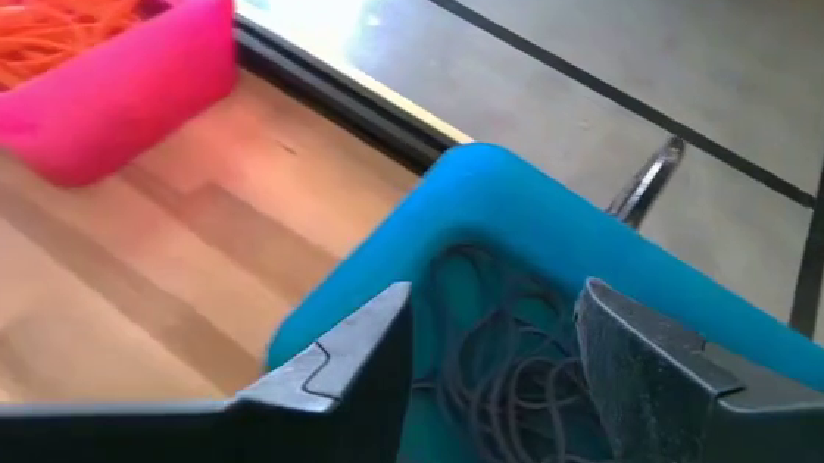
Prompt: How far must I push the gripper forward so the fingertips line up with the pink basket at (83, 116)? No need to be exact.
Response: 0.11 m

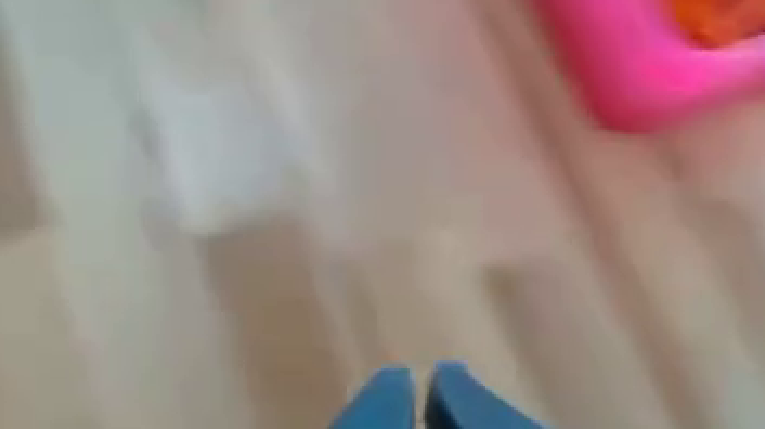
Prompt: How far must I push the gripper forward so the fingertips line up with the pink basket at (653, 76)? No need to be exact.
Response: 0.14 m

